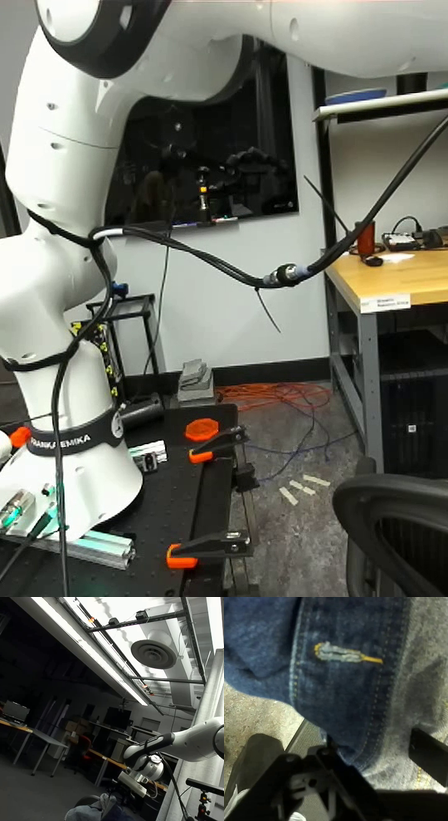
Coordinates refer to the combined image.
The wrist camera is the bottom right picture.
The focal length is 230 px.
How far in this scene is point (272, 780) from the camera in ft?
0.328

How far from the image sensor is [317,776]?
4.60 inches

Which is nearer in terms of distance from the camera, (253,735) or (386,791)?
(386,791)

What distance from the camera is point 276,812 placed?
0.090 m

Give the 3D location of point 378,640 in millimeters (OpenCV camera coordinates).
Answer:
(22, -35, 117)

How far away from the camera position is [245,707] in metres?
1.126

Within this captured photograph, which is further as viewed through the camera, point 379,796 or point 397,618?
point 397,618

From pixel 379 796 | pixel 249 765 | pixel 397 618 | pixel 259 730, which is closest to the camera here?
pixel 379 796

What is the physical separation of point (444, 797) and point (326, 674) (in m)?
0.077

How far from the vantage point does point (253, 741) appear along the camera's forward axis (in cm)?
116.5

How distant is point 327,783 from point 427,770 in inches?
2.49

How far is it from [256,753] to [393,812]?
3.521ft

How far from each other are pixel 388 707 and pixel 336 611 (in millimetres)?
57

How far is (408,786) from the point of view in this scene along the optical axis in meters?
0.158

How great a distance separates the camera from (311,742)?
1305 mm

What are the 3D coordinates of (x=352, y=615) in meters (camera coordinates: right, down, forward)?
(0.008, -0.047, 0.114)

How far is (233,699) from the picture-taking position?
1093 mm
